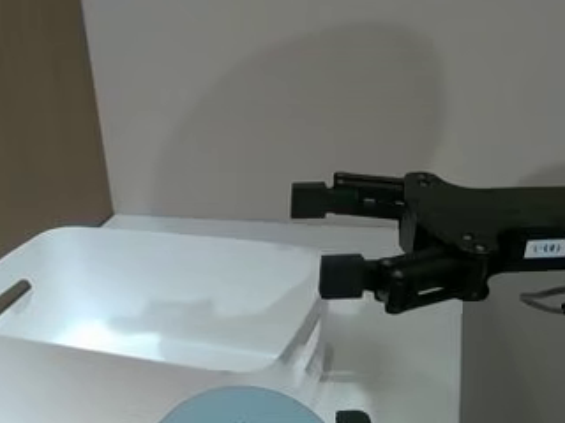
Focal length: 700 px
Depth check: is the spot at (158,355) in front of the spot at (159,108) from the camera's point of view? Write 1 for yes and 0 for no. 1
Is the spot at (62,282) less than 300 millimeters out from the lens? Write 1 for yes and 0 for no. 0
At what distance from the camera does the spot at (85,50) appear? 922 millimeters
